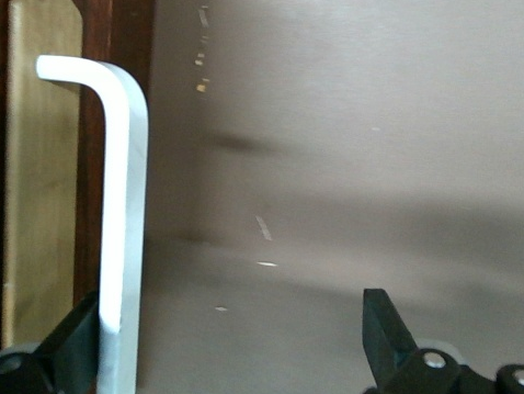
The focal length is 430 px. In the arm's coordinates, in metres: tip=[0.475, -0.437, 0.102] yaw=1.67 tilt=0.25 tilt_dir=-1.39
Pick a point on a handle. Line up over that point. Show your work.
Handle: at (122, 234)
Spot straight below the gripper: (292, 217)
Error right in the picture ≈ -0.024 m
Error up in the picture ≈ 0.038 m (measured in the arm's xy plane; from this camera angle, the point appears below the landing spot)
Picture right, in the arm's axes = (cos(yaw), sin(yaw)) = (cos(1.67), sin(1.67)) = (-0.099, 0.995)
Picture up, in the arm's axes = (-sin(yaw), cos(yaw)) = (-0.995, -0.099)
Move = error right × picture right + error up × picture up = -0.024 × (-0.099, 0.995) + 0.038 × (-0.995, -0.099) = (-0.035, -0.028) m
Target = tip + move = (0.475, -0.437) + (-0.035, -0.028) = (0.440, -0.465) m
Length of the move = √((-0.035)² + (-0.028)²) = 0.045 m
Lined up before the move (within 0.02 m)? 0.045 ≥ 0.02, so no
